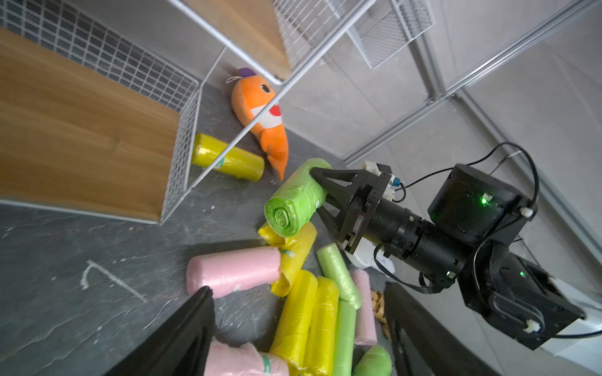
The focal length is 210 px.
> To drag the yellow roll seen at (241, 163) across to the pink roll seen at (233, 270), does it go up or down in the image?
Down
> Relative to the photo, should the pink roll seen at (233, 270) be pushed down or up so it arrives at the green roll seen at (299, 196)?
Up
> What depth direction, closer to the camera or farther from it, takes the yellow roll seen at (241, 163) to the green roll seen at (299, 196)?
Closer
